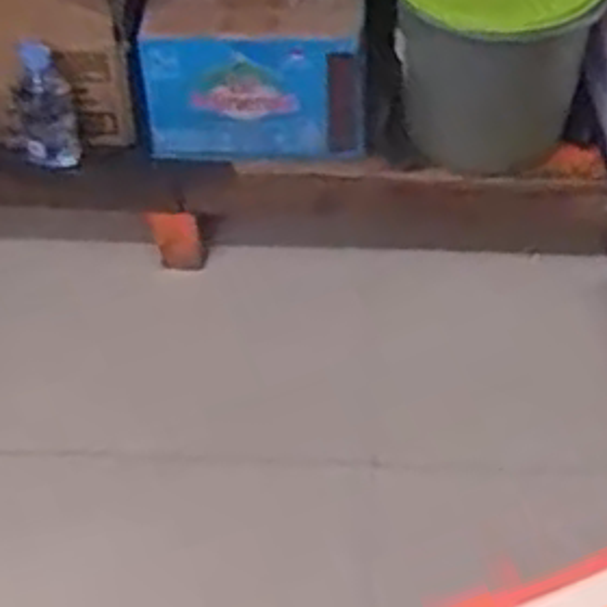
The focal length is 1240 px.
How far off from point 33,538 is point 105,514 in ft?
0.292

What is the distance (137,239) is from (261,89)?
26.8 cm

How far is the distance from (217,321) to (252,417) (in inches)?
5.04

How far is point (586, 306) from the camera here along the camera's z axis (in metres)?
1.463

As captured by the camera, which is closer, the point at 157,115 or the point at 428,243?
the point at 157,115

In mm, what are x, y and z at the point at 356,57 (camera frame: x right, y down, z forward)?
(59, -272, 1350)

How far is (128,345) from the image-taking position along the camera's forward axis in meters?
1.479

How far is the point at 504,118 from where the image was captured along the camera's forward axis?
139.3cm

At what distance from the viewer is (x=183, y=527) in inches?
56.40

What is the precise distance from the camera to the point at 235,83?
1.359 meters

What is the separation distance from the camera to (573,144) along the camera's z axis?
140.0 cm

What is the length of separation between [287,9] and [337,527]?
0.579 metres

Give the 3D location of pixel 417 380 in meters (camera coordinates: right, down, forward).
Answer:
(0.130, 0.087, 1.414)

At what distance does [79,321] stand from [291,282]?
0.839 feet

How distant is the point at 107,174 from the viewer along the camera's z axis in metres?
1.455

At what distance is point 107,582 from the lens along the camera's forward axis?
4.724 ft

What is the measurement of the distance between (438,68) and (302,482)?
1.608 ft

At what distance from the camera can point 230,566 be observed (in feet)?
4.660

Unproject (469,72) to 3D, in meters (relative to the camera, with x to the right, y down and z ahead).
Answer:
(0.185, -0.258, 1.361)

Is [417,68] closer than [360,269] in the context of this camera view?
Yes
